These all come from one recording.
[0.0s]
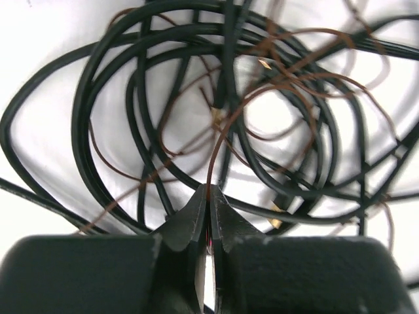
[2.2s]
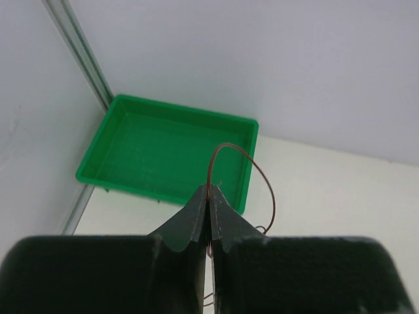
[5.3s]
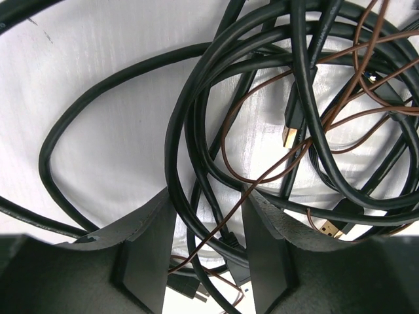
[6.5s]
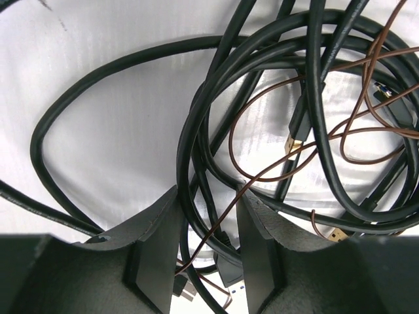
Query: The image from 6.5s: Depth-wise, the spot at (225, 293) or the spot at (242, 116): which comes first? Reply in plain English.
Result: Between the spot at (225, 293) and the spot at (242, 116), the one closer to the camera is the spot at (242, 116).
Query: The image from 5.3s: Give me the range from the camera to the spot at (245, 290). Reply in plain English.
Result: The photo places the spot at (245, 290) at a depth of 7.5 in.
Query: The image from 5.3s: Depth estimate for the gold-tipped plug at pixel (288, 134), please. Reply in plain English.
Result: Seen from the camera, the gold-tipped plug at pixel (288, 134) lies at a depth of 4.9 in.
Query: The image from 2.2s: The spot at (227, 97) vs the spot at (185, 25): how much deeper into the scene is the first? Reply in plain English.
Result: Depth-wise, the spot at (227, 97) exceeds the spot at (185, 25) by 5.6 in.
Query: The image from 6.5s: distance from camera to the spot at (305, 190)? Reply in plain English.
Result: The photo places the spot at (305, 190) at a depth of 6.0 in.
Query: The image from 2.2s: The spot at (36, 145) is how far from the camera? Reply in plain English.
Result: The distance between the lens and the spot at (36, 145) is 19.6 in.
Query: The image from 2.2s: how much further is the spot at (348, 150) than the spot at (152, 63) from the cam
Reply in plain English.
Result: The range offset of the spot at (348, 150) beyond the spot at (152, 63) is 3.5 in.
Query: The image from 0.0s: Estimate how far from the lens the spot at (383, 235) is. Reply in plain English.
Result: The distance between the lens and the spot at (383, 235) is 7.3 in.
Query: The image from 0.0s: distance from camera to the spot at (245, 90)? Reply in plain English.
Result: Looking through the camera, the spot at (245, 90) is about 6.0 in away.
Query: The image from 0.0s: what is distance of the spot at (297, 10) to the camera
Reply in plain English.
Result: Along the camera's viewing axis, the spot at (297, 10) is 5.5 in out.
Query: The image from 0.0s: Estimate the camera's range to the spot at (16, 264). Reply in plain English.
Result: From where the picture was taken, the spot at (16, 264) is about 1.2 in away.
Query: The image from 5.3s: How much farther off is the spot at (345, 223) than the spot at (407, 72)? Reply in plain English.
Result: The spot at (345, 223) sits deeper in the scene than the spot at (407, 72), by 1.5 in.
